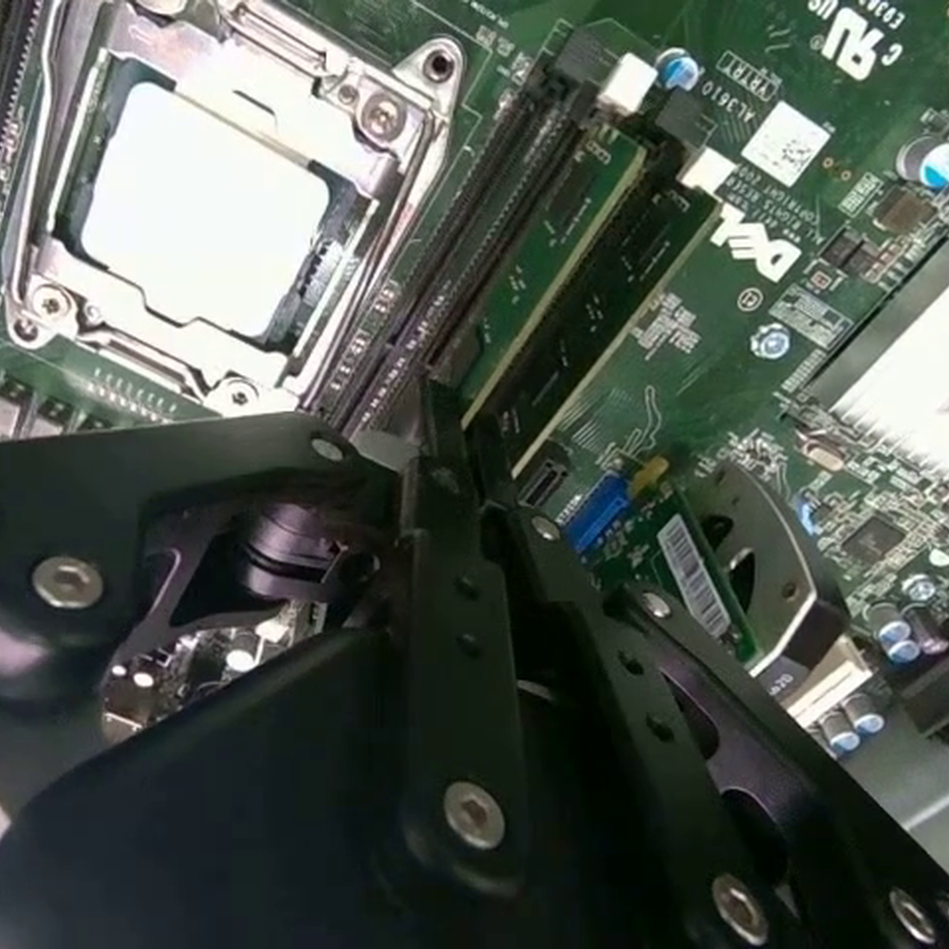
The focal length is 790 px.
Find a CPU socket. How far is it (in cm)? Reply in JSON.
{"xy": [228, 186], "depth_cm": 15.6}
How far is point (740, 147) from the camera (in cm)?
15.4
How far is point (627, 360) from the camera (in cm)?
17.9
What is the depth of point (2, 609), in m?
0.066
